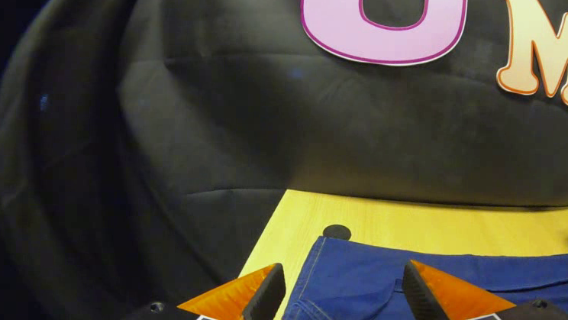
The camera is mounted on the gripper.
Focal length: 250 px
| greater camera distance (the yellow wooden worktop near 437,230, the dark blue denim jeans near 392,287) | the yellow wooden worktop |
| the spot at pixel 399,218 camera depth | 45.4 cm |
| the spot at pixel 466,207 camera distance | 44.7 cm |
| dist the yellow wooden worktop near 437,230 to the dark blue denim jeans near 392,287 | 19.6 cm |
| Distance (the spot at pixel 515,231, the spot at pixel 466,207) | 14.5 cm |
